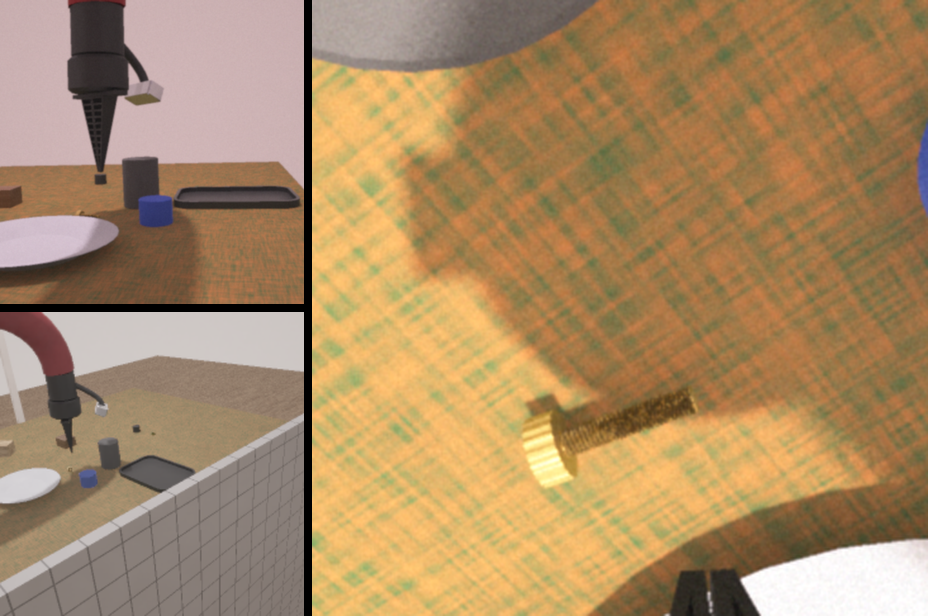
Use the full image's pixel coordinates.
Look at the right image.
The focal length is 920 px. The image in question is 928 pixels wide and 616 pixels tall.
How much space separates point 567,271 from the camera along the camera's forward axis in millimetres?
177

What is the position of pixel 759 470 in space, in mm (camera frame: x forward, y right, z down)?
(198, 30, 35)

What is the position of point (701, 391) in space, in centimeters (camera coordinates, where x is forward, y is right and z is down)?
(18.9, 1.7, 1.7)

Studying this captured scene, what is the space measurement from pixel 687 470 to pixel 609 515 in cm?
2.1

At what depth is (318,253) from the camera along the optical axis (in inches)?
6.90

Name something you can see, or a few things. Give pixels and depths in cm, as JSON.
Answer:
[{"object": "bolt", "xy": [563, 440], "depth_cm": 18.4}]

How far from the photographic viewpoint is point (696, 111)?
0.535ft

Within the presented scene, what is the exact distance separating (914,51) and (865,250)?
0.038 meters

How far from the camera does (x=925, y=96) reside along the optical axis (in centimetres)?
16.2

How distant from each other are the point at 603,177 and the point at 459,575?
9.9 cm

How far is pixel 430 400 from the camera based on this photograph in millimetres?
190

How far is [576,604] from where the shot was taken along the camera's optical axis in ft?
0.703

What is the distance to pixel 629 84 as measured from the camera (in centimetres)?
16.1

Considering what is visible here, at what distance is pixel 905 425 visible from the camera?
0.633ft
